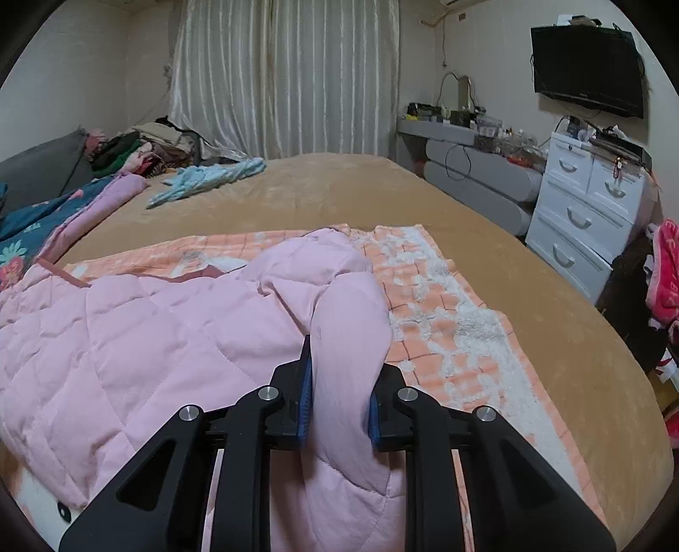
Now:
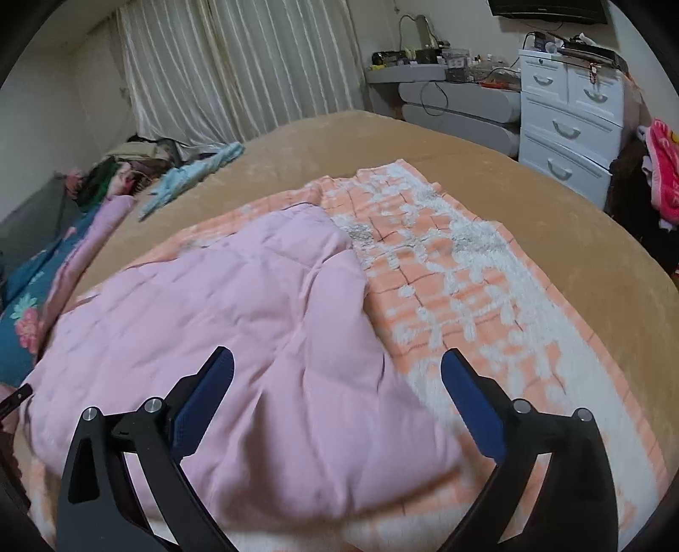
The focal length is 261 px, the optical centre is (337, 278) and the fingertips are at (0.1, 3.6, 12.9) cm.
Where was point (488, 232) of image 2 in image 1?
[491, 322]
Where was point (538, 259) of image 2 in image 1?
[530, 353]
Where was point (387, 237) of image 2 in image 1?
[396, 308]
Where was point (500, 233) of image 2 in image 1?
[501, 324]
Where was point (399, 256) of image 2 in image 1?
[405, 330]
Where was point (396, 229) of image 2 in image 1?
[406, 301]
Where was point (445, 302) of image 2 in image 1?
[440, 384]
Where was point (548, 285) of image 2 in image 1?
[535, 381]
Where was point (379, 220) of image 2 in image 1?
[392, 288]
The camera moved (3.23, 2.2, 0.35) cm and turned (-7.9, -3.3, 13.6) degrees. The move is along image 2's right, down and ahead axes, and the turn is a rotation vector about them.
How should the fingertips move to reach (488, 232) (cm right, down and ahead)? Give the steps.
Same point in image 1: (491, 322)
Lens distortion: too large to triangulate
Depth ≈ 27.1 cm
Right of the camera ≈ 18.0 cm
Down from the camera ≈ -5.5 cm
From the fingertips = (right, down, depth) - fingertips = (18.0, -5.5, 27.1) - (0.1, 3.6, 12.9) = (17.9, -9.1, 14.2) cm
Is that point where the fingertips would close? no
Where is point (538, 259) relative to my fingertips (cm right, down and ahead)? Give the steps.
Same point in image 1: (530, 353)
Lens distortion: too large to triangulate
Depth ≈ 23.2 cm
Right of the camera ≈ 22.9 cm
Down from the camera ≈ -2.2 cm
From the fingertips = (right, down, depth) - fingertips = (22.9, -2.2, 23.2) - (0.1, 3.6, 12.9) = (22.8, -5.8, 10.3) cm
Is that point where the fingertips would close? no
